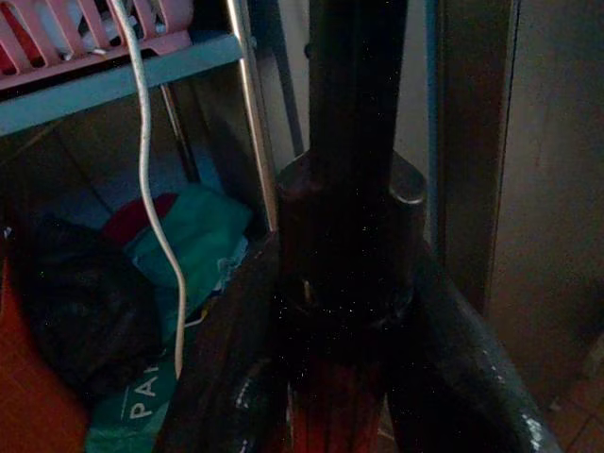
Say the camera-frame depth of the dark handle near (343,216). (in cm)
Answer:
approx. 5.6 cm
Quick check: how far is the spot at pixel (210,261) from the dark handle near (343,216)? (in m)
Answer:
approx. 0.518 m
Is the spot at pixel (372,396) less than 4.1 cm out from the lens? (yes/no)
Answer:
no
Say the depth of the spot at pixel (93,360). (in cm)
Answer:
approx. 41.2 cm
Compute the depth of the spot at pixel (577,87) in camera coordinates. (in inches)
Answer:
approx. 12.7 in
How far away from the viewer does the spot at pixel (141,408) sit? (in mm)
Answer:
approx. 437 mm
